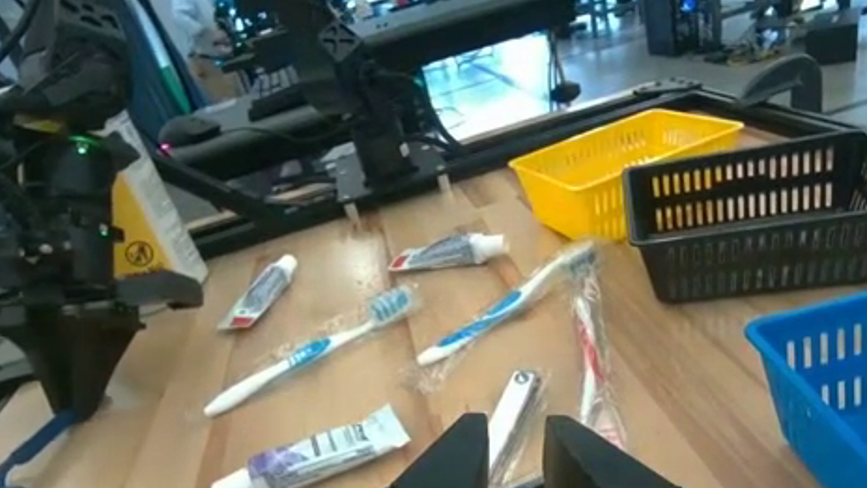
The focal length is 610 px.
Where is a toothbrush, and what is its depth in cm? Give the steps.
Pixel: (391, 303)
Edges: (210, 402), (414, 293)
Size in the image = sqrt((414 - 210)**2 + (402 - 293)**2) = 231 px
Actual size ~ 15.9 cm
Depth = focal length * actual size / size in the image = 610 * 15.9 / 231 = 42.0 cm
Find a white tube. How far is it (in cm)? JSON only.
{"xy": [296, 466], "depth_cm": 30.5}
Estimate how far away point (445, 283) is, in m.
0.477
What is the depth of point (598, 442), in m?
0.092
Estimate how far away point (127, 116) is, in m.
0.541
